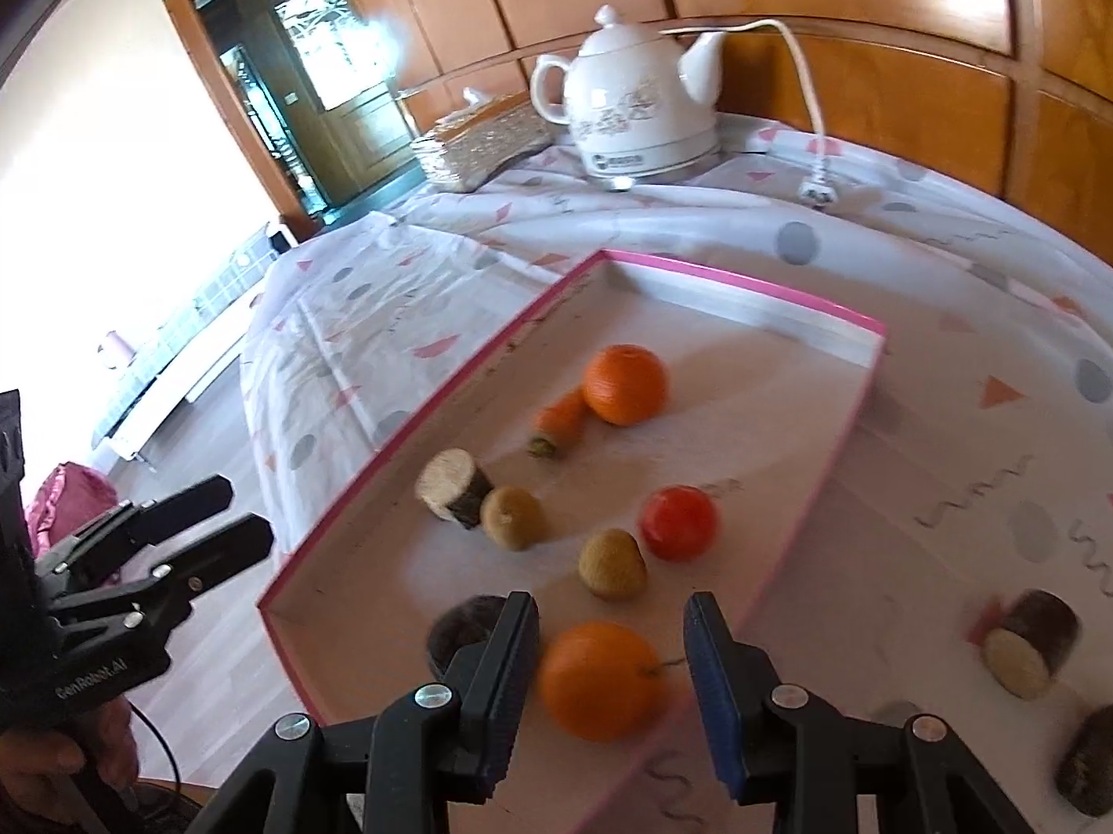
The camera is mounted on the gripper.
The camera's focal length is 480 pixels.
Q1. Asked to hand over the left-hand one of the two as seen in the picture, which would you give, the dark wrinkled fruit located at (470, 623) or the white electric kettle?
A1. the dark wrinkled fruit

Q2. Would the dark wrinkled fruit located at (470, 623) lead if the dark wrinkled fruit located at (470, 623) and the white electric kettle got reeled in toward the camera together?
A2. yes

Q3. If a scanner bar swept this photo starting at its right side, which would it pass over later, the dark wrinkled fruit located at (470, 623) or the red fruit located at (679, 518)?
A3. the dark wrinkled fruit

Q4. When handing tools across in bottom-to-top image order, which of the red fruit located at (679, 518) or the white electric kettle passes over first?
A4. the red fruit

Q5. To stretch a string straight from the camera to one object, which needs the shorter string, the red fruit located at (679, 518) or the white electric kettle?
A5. the red fruit

